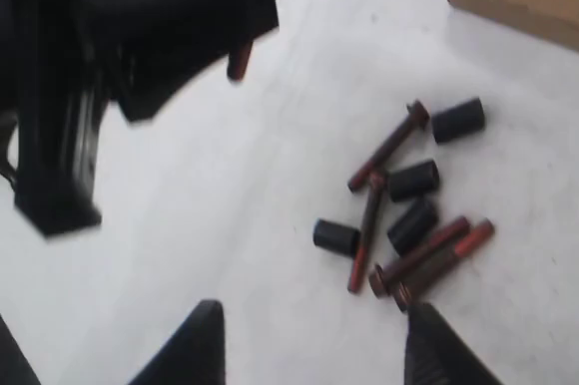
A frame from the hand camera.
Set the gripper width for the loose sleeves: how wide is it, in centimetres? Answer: 2.0 centimetres.
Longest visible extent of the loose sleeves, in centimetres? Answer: 3.6 centimetres.
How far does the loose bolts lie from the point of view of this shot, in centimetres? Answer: 34.2 centimetres.
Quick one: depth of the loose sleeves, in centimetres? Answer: 32.1 centimetres.
